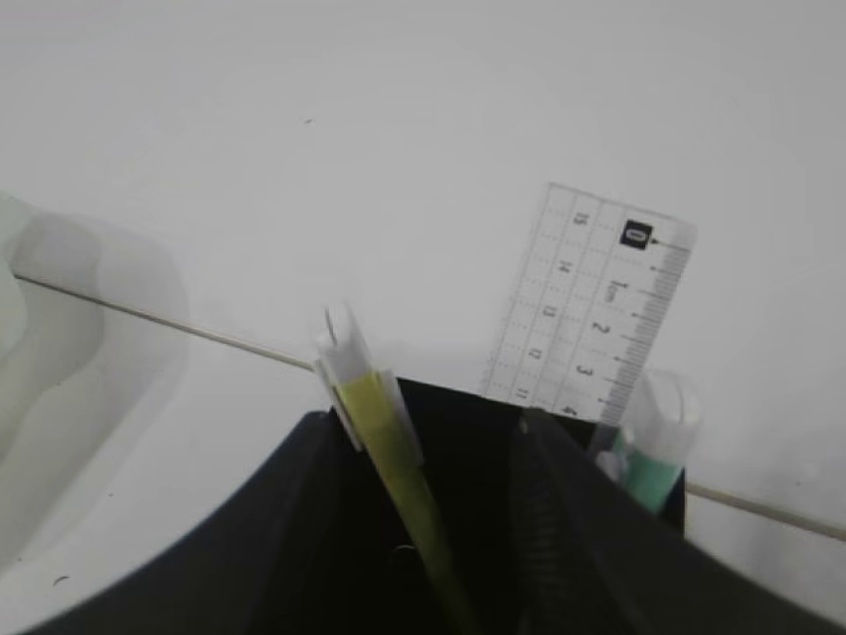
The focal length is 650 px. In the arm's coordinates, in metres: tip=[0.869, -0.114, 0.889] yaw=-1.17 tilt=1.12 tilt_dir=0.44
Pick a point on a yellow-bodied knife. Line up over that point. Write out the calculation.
Yellow-bodied knife: at (393, 451)
Where the gripper would land: (431, 504)
Gap right in the picture: about -0.007 m
Gap up in the picture: about 0.005 m
Picture right, in the arm's axes = (cos(yaw), sin(yaw)) = (cos(-1.17), sin(-1.17)) = (0.390, -0.921)
Picture up, in the arm's axes = (-sin(yaw), cos(yaw)) = (0.921, 0.390)
Move = gap right * picture right + gap up * picture up = -0.007 * (0.390, -0.921) + 0.005 * (0.921, 0.390) = (0.002, 0.008) m
Target = tip + move = (0.869, -0.114) + (0.002, 0.008) = (0.871, -0.106) m
Length of the move = sqrt(0.002^2 + 0.008^2) = 0.008 m
Lined up already (within 0.02 m)? 0.008 < 0.02, so yes
